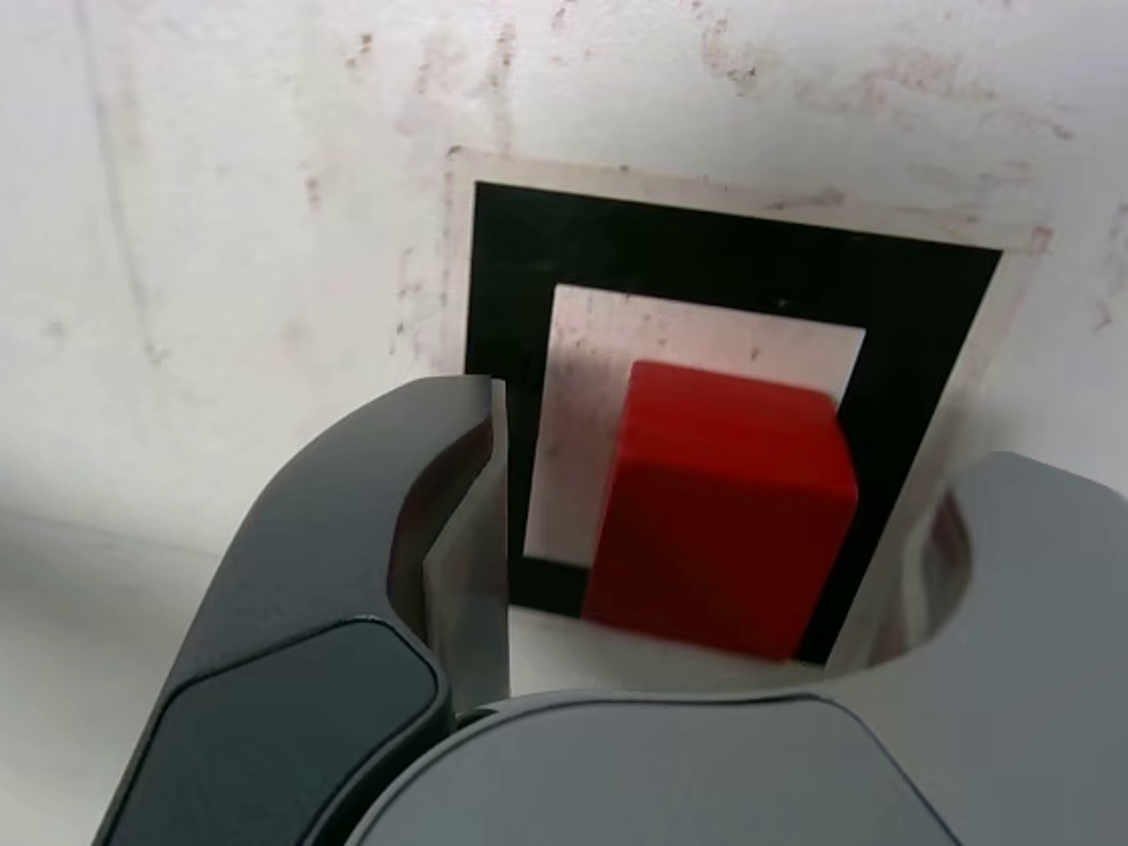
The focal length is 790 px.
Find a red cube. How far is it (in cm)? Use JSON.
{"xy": [732, 478], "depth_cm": 13.1}
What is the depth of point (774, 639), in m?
0.144
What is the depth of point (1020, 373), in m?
0.148
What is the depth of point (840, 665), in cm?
19.4
